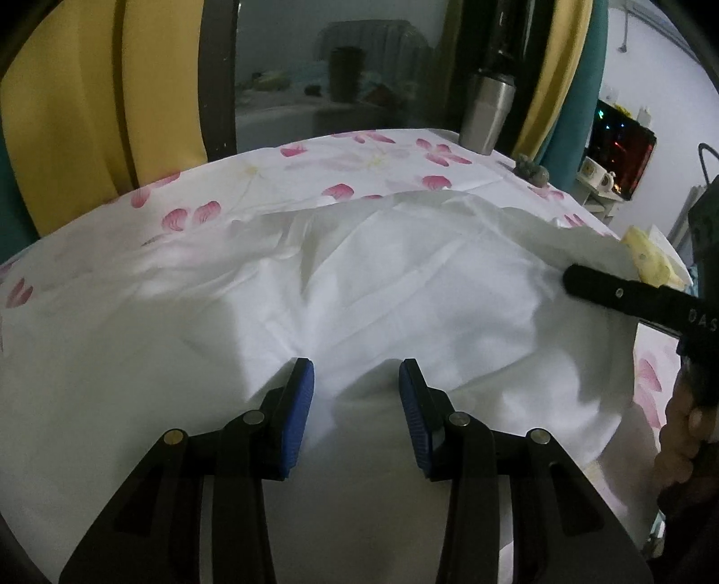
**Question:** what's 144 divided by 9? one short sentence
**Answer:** 144 divided by 9 is 16.

**Question:** How far is the steel tumbler near (488, 115) from where the picture was taken? Roughly is fine.
**Answer:** 36cm.

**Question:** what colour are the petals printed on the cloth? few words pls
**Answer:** Pink

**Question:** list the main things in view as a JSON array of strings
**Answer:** ["white cloth", "petal-print cover", "metal tumbler", "small figurine", "curtains", "window", "black gripper jaws", "hand"]

**Question:** Checking: how far is point (458, 497) from my camera right now? Roughly is fine.
**Answer:** 5cm.

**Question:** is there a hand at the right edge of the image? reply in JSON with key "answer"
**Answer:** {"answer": "yes"}

